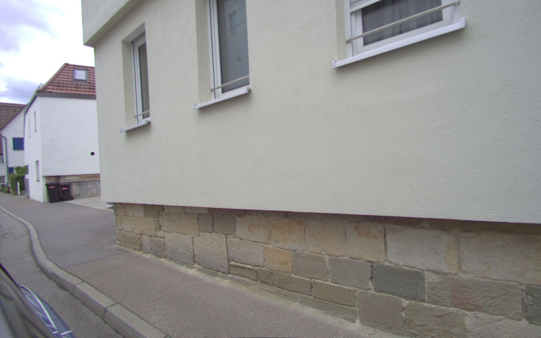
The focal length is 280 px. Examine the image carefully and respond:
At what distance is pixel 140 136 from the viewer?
14.1 ft

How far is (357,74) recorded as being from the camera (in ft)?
7.03

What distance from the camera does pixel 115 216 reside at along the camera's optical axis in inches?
349

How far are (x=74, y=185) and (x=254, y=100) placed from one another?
16.6 metres

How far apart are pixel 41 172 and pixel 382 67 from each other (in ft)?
59.6

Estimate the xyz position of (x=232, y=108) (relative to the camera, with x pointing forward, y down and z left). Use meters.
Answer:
(3.00, -0.62, 0.36)

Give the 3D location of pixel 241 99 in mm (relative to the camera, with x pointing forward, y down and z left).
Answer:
(2913, -695, 255)

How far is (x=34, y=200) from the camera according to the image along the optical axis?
17496mm

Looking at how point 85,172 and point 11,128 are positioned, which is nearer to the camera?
point 85,172

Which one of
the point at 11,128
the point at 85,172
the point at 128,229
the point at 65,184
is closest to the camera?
the point at 65,184

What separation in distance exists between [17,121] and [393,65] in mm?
38886

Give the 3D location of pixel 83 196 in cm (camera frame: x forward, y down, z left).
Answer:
(1572, 153, 1020)

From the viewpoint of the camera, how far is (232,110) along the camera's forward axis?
299 cm

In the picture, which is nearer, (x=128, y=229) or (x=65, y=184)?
(x=65, y=184)

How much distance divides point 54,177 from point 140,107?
14.2m

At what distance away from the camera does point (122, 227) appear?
55.1 feet

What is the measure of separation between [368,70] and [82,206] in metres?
13.8

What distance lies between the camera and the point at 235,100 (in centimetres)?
297

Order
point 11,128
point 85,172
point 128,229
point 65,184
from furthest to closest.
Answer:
point 11,128 → point 128,229 → point 85,172 → point 65,184

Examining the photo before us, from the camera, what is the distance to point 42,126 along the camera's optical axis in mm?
14984

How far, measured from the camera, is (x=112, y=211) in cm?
1015

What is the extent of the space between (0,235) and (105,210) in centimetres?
298
